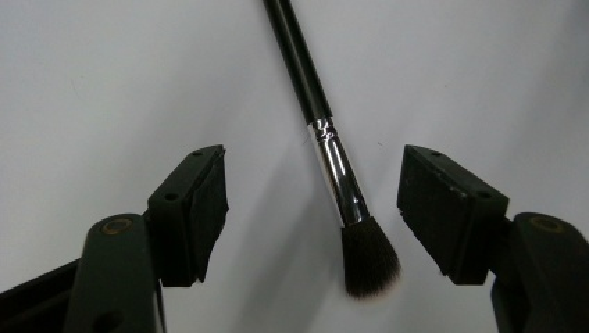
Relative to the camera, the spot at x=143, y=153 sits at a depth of 5.3 in.
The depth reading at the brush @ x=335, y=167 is 5.0 in.
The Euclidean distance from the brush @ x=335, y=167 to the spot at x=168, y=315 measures 3.8 in.
